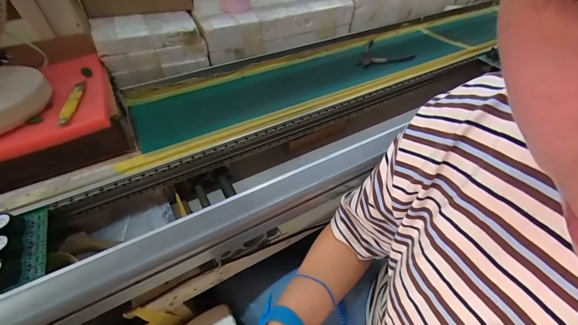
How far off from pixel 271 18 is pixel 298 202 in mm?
521

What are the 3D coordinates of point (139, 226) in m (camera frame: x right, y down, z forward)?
(-0.245, 0.104, 0.429)

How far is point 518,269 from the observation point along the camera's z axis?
0.173 meters

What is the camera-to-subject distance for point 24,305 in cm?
26.8

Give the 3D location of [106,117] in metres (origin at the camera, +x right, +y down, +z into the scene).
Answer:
(-0.293, -0.072, 0.422)

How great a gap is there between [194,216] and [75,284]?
13.6 cm

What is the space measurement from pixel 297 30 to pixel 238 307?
2.266 ft

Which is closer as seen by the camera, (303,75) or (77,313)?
(77,313)

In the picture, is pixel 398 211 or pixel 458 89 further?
pixel 398 211

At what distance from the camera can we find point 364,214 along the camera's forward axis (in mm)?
326

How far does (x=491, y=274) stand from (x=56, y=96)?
2.118ft

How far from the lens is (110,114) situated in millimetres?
440

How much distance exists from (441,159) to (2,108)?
1.795 ft

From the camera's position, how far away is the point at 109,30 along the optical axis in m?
0.539

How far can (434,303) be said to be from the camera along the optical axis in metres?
0.214

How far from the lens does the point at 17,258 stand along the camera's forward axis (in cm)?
30.5

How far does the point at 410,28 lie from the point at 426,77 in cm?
23.6

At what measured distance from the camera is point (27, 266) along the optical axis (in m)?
0.304

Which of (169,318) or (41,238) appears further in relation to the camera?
(169,318)

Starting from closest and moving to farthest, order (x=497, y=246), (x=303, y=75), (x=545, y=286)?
(x=545, y=286) → (x=497, y=246) → (x=303, y=75)

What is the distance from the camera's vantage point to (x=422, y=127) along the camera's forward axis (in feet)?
0.821

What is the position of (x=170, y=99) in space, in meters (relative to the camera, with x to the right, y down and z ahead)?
(-0.231, -0.122, 0.510)

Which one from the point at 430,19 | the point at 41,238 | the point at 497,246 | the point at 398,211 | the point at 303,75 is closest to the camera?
the point at 497,246
